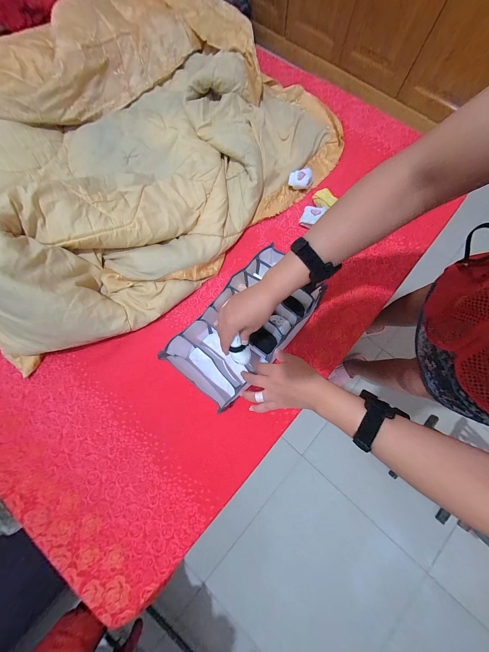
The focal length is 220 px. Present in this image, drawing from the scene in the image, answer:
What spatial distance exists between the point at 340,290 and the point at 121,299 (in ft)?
1.904

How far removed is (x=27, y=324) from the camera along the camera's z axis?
0.481 m

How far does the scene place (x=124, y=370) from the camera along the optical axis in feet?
1.876

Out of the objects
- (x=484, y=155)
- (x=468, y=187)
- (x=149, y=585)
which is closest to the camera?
(x=484, y=155)

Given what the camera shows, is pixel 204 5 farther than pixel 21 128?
Yes

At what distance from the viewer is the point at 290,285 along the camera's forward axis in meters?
0.327

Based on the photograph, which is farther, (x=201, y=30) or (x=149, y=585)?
(x=201, y=30)

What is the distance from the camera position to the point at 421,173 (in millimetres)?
236

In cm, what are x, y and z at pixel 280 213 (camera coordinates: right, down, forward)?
(10.8, -34.0, 66.8)

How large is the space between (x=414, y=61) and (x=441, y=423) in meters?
1.867

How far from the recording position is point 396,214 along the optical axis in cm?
26.2

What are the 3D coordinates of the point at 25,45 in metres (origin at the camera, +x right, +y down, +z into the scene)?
(-0.701, -0.899, 0.706)

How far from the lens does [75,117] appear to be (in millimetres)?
733

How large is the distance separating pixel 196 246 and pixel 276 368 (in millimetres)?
394

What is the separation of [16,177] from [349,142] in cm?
106.4

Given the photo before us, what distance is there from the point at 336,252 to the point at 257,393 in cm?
25.9

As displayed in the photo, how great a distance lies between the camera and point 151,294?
1.867 feet

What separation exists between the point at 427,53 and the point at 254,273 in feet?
5.485

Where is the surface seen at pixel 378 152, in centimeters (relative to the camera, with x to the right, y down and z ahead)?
(42.8, -55.4, 70.6)

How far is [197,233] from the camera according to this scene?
597 millimetres

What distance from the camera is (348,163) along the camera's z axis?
70.6cm

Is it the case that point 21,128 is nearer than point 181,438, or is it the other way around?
point 181,438

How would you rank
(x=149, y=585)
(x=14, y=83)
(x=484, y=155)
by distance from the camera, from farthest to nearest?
(x=14, y=83) > (x=149, y=585) > (x=484, y=155)
